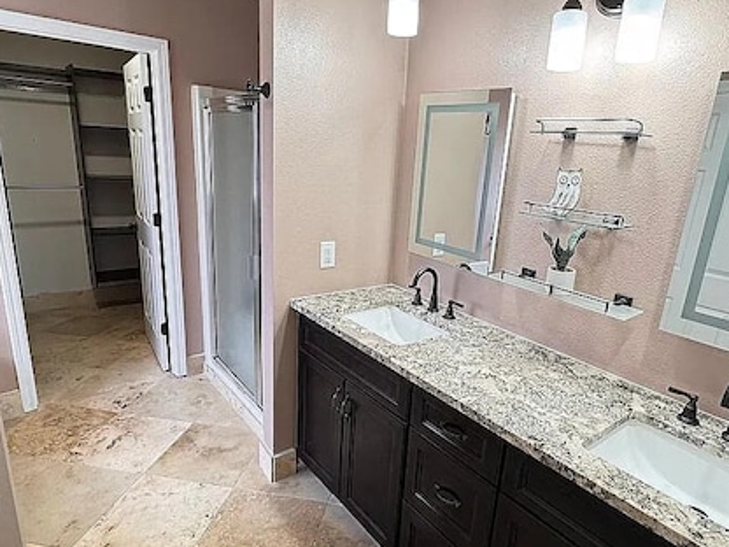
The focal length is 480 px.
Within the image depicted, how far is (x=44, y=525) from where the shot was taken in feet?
6.87

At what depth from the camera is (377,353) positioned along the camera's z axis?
1710 millimetres

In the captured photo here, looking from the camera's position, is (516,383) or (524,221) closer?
(516,383)

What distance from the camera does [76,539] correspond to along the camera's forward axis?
79.6 inches

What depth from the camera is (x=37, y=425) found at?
9.23ft

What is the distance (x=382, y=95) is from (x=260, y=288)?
1.12 m

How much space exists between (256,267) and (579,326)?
1658mm

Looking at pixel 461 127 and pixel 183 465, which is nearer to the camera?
pixel 461 127

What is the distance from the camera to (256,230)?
252 cm

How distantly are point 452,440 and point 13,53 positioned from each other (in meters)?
4.66

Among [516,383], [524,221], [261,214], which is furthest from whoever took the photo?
[261,214]

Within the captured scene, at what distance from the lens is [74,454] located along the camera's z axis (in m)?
2.56

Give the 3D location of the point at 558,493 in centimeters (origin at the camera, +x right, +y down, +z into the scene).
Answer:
(50, 56, 118)

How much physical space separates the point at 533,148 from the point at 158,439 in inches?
96.2

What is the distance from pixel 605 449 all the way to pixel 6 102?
5012 millimetres

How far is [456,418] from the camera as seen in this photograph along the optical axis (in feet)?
4.84

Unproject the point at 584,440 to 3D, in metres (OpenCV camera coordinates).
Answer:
(0.59, 0.45, 1.23)

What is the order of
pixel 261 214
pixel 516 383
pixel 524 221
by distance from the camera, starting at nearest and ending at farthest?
pixel 516 383 → pixel 524 221 → pixel 261 214

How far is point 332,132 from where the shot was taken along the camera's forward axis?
2.16 m

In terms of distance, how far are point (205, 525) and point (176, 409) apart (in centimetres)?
105

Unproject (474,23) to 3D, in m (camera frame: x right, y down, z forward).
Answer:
(0.46, -1.03, 1.99)

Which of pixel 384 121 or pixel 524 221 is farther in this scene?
pixel 384 121

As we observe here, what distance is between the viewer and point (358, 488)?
6.51ft
